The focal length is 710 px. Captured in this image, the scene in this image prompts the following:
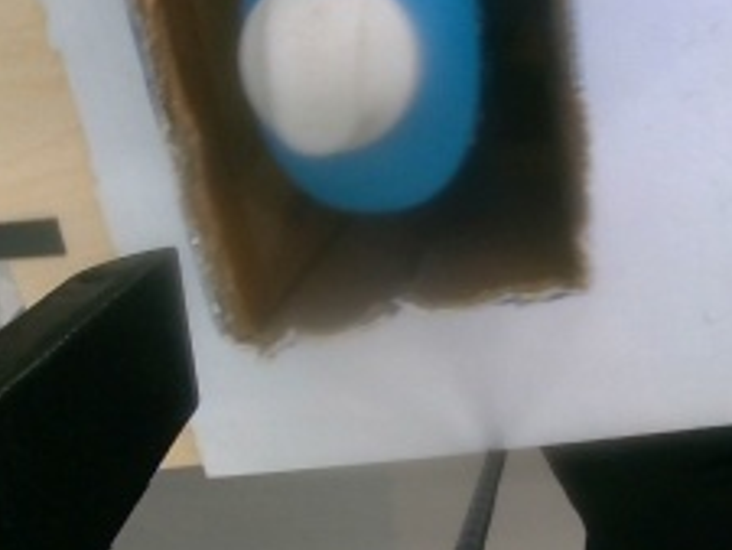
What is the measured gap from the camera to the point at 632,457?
0.47 meters

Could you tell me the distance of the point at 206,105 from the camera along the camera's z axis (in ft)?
0.60

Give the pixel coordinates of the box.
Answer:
[538,239]

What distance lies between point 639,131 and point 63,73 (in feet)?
0.91

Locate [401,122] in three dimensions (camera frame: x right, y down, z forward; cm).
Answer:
(0.7, -2.9, 13.3)

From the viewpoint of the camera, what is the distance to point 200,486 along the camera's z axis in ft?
4.06

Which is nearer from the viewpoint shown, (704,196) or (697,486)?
(704,196)

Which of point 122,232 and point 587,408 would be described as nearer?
point 587,408

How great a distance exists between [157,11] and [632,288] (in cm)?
24.6

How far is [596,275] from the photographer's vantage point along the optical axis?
12.94 inches

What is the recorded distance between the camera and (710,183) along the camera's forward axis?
0.30 meters

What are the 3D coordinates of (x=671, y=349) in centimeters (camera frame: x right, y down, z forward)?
(15.0, 3.7, 33.3)

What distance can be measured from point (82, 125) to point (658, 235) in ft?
0.93

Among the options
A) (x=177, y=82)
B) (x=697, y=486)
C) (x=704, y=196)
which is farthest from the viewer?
(x=697, y=486)

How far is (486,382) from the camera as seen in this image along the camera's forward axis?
0.36 metres

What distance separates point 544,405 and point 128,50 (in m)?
0.27

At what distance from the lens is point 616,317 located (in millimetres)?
334

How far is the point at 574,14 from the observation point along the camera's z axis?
0.29 metres
